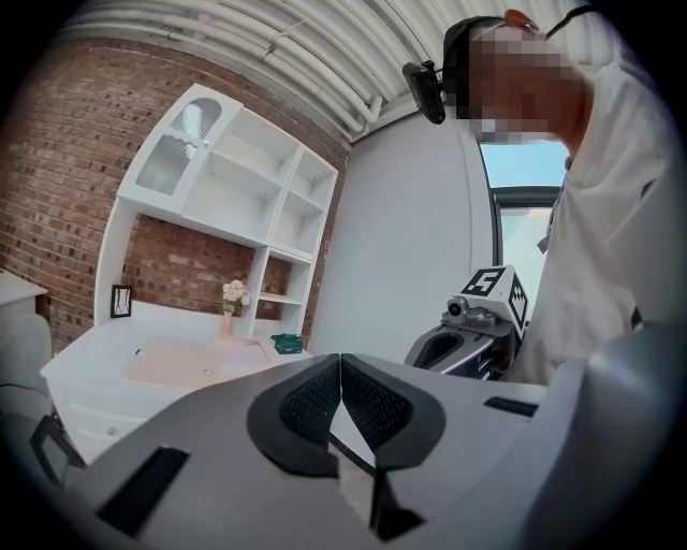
Input: In this picture, how far from the camera is the spot at (x=462, y=148)? Report lengths in meters.
Output: approx. 0.748 m
Input: Give me the range from the camera to the spot at (x=202, y=228). Report lengths in meters.
Output: approx. 0.599 m
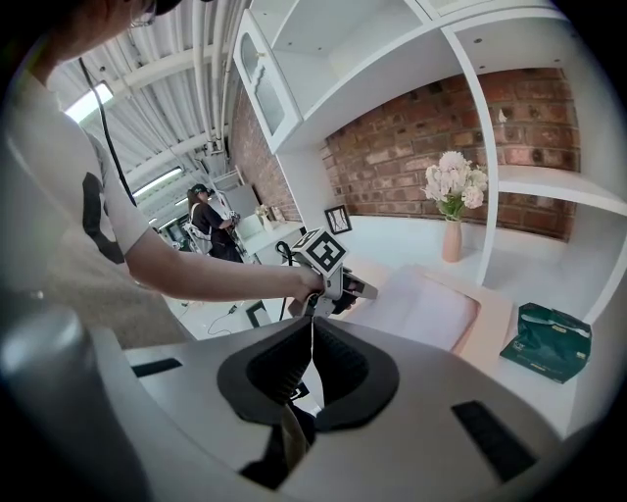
Input: In this picture, how far from the camera is the spot at (x=423, y=170)? Report lengths in meters.
Output: approx. 0.424 m
Input: Give me the range from the camera to the spot at (x=176, y=231). Report lengths in meters.
Output: approx. 3.230 m
